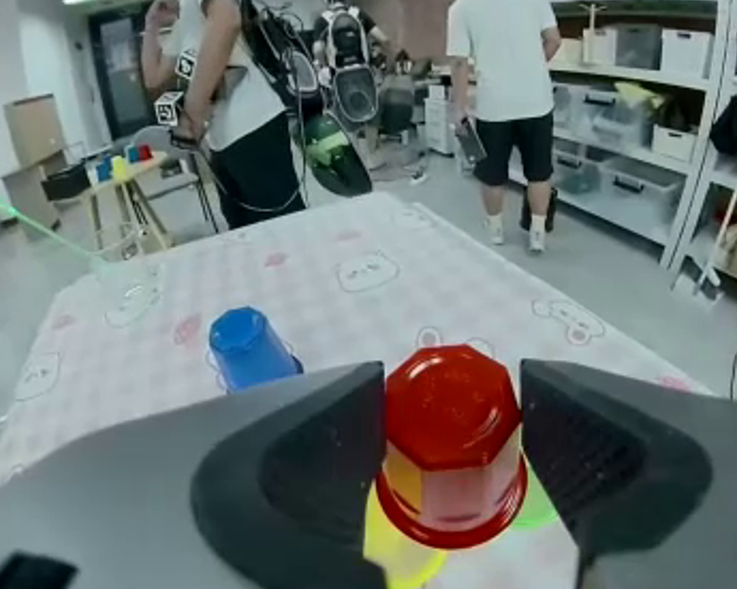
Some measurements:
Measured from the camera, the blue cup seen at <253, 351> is 26.3 cm away.
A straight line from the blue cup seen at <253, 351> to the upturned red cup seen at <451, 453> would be 20.1 cm long.
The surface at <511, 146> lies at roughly 138.2 cm from the camera.
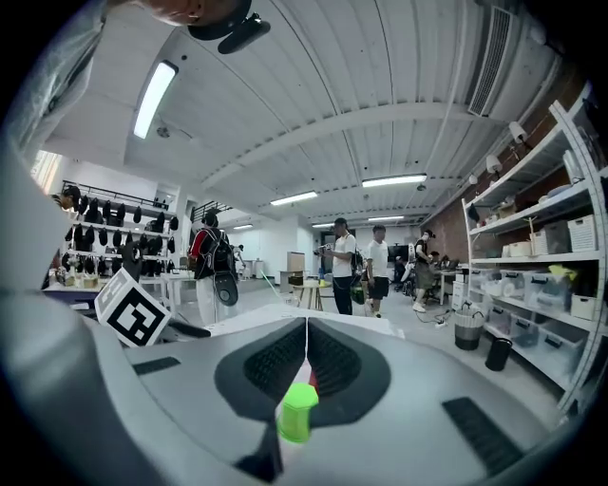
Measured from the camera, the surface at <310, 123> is 164.5 cm away.
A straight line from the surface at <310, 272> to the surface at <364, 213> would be 299.9 cm long.
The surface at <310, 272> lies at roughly 536.0 cm from the camera.
